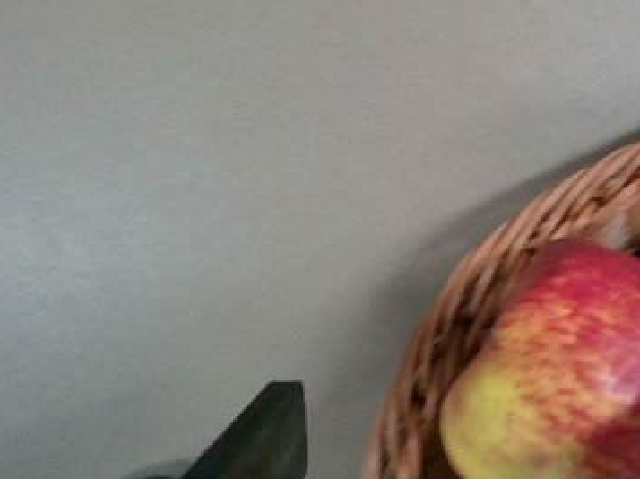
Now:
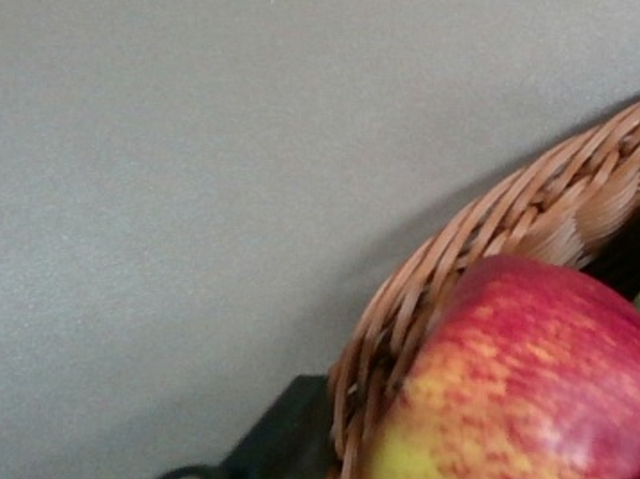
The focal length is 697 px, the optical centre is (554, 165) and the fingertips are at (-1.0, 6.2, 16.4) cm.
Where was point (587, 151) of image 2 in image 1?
out of view
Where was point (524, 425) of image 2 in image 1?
[589, 368]
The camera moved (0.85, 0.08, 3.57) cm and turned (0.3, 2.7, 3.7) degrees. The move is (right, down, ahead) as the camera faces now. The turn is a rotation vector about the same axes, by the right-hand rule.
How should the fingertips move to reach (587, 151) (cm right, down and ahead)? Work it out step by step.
Match in image 1: out of view, so can't triangulate
Estimated depth ≈ 19.3 cm
Right of the camera = (x − centre x) × depth ÷ focal length = (587 − 554) × 19.3 ÷ 697 = 0.9 cm
Down from the camera = (y − centre y) × depth ÷ focal length = (151 − 165) × 19.3 ÷ 697 = -0.4 cm
From the fingertips = (right, down, depth) − fingertips = (0.9, -0.4, 19.3) − (-1.0, 6.2, 16.4) = (1.9, -6.6, 2.9) cm
Between the fingers? no
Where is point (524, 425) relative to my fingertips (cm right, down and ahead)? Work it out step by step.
Match in image 1: (589, 368)
Lens distortion: small
Corrected for the turn = (589, 368) rotated by (-0.3, -2.7, -3.7) degrees = (569, 370)
Disparity in y = 370 − 425 = -55 px
Pixels from centre = 370 − 165 = 205 px
Depth = (focal length × move down − pixels from centre × move ahead) ÷ disparity = (697 × 0.08 − 205 × 3.57) ÷ (-55) = (55.76 − 731.85) ÷ (-55) = -676.09 ÷ (-55) = 12.3 cm
Right of the camera = (x − centre x) × depth ÷ focal length = (524 − 554) × 12.3 ÷ 697 = -0.5 cm
Down from the camera = (y − centre y) × depth ÷ focal length = (425 − 165) × 12.3 ÷ 697 = 4.6 cm
From the fingertips = (right, down, depth) − fingertips = (-0.5, 4.6, 12.3) − (-1.0, 6.2, 16.4) = (0.5, -1.6, -4.1) cm
Between the fingers? no
